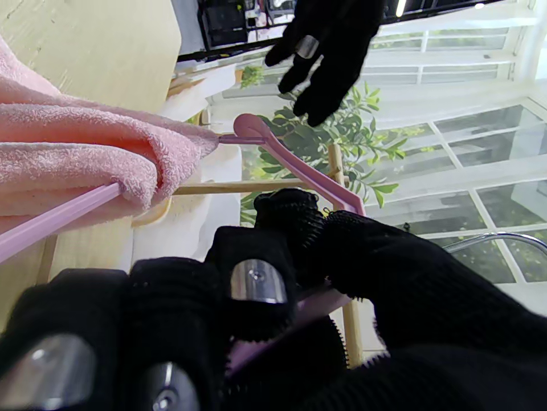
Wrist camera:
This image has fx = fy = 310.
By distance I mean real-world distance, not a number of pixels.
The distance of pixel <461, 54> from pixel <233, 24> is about 263.8 cm.
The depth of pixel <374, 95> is 74.4 cm.
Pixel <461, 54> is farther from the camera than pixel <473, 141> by 14.1 cm.
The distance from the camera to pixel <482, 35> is 79.3 cm.
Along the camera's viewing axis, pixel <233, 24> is 289.5 cm out.
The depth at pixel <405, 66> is 77.3 cm.
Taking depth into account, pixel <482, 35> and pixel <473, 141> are 34.4 cm apart.
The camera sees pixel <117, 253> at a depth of 50.7 cm.
